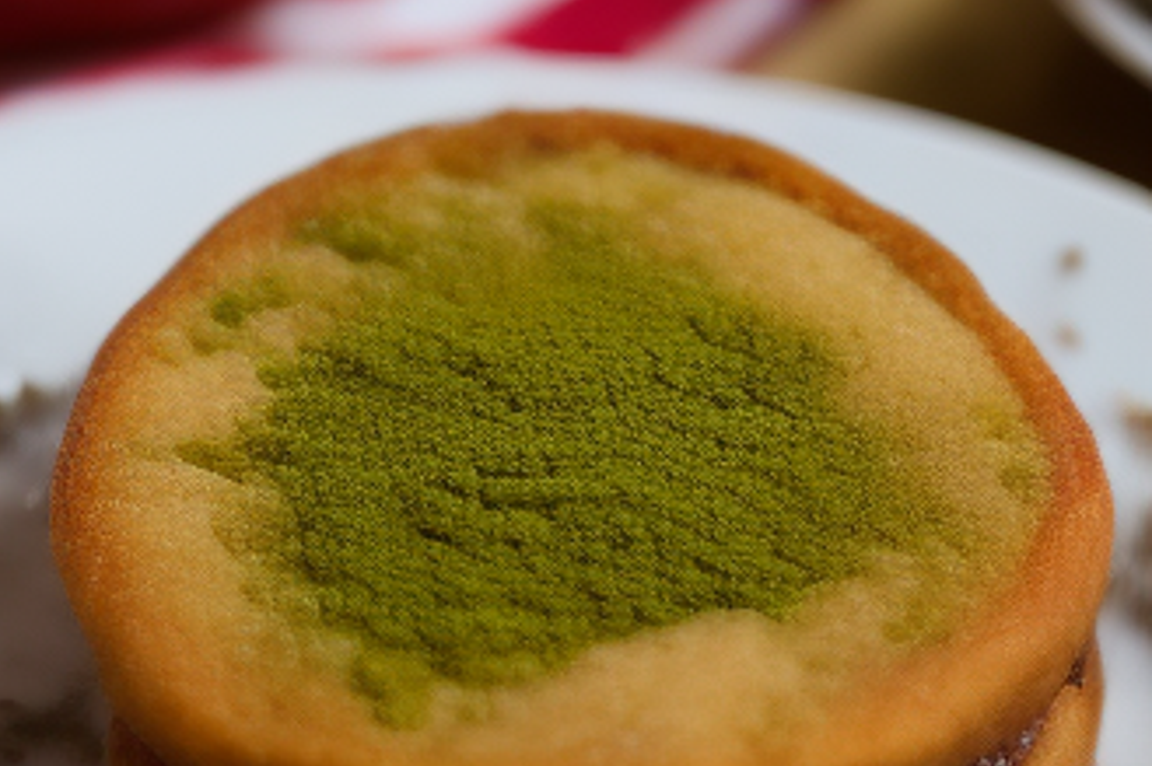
- I'd like the distance from the camera to the baked pastry at (x=590, y=575).
- Approximately 23.6 cm
- How far away from the viewer does pixel (x=505, y=484) sit?
- Approximately 24.2 cm
- Based on this photo, what's the distance between pixel (x=803, y=435) and the baked pastry at (x=590, y=575)?
- Approximately 2.2 cm
- How far away does pixel (x=803, y=435) sit from the point where this was shot?
- Approximately 24.8 cm
- What is the distance between the camera and pixel (x=873, y=285)?
- Approximately 26.5 cm
- Less than 60 cm from the camera: is that where pixel (x=856, y=561) is? (Y/N)
- Y
